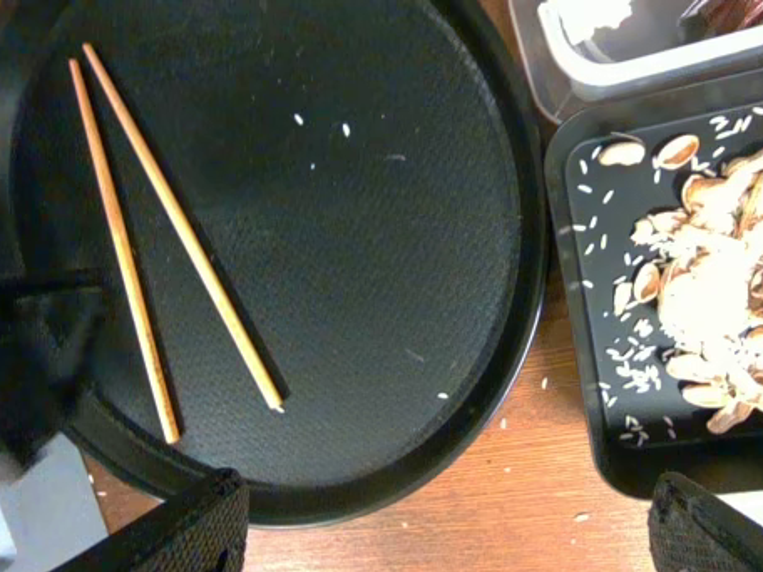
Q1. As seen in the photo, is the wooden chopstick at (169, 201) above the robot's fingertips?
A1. yes

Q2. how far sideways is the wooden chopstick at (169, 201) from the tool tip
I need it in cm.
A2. 17 centimeters left

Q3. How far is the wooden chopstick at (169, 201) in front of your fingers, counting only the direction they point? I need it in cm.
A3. about 25 centimeters

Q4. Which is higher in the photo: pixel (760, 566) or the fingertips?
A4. the fingertips

